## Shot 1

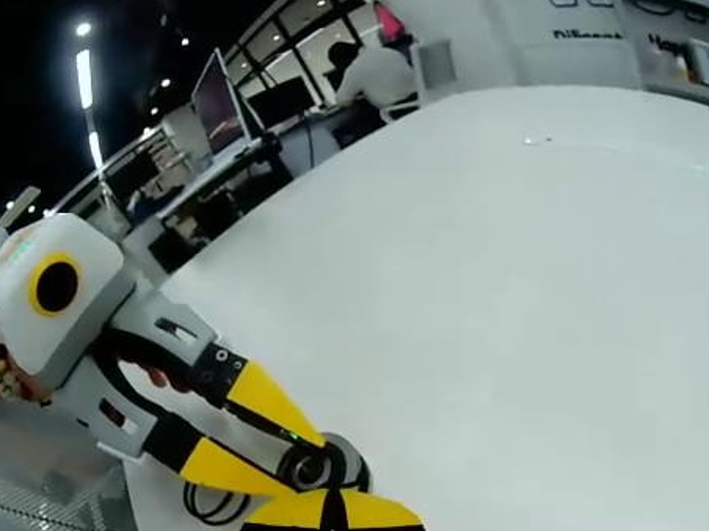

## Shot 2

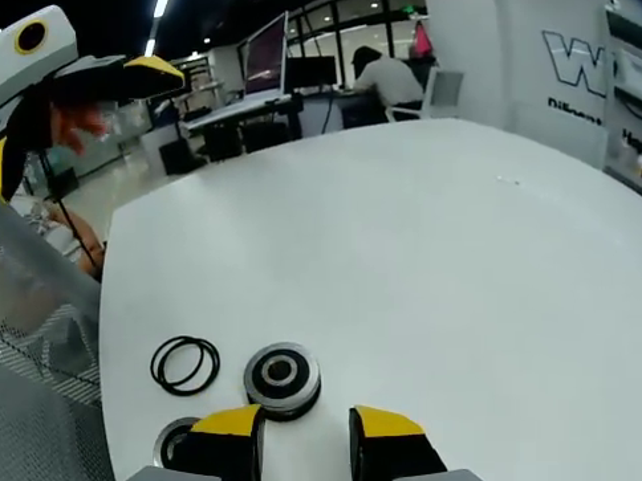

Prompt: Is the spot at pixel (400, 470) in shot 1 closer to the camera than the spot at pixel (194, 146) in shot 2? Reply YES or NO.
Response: YES

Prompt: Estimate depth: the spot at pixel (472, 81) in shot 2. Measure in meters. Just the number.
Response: 1.5

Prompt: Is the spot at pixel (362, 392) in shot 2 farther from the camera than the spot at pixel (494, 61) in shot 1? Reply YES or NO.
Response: NO

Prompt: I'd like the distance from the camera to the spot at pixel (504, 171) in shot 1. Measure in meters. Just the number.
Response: 0.3

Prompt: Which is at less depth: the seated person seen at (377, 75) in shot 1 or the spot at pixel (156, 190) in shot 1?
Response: seated person seen at (377, 75) in shot 1

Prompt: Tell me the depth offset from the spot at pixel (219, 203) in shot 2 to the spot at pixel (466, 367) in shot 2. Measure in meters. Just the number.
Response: -0.2

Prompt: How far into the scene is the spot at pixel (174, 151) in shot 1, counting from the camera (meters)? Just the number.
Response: 4.3

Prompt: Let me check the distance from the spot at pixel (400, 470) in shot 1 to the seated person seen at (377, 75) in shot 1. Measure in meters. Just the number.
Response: 2.0

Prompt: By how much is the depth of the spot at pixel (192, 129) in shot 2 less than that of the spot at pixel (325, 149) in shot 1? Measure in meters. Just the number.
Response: 1.4

